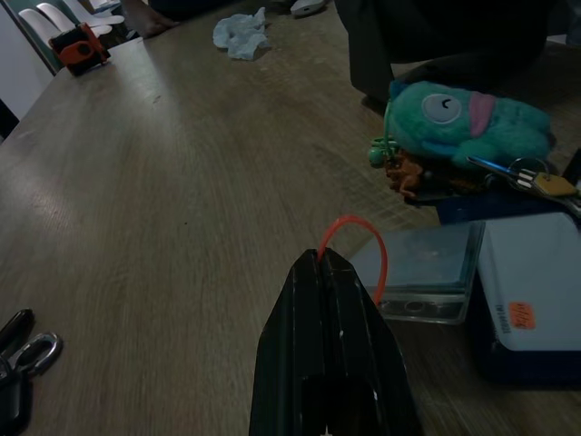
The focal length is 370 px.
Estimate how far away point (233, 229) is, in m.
0.254
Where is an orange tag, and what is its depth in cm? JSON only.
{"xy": [521, 311], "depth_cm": 14.6}
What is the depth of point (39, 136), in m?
0.533
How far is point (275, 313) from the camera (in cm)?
8.3
